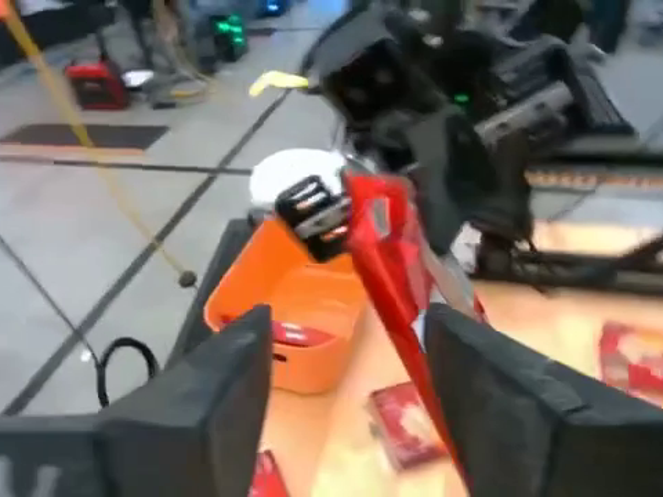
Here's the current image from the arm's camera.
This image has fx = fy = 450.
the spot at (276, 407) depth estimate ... 2 feet
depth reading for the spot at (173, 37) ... 14 feet
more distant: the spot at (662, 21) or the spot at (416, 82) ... The spot at (662, 21)
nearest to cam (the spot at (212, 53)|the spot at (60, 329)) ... The spot at (60, 329)
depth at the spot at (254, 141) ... 10 feet
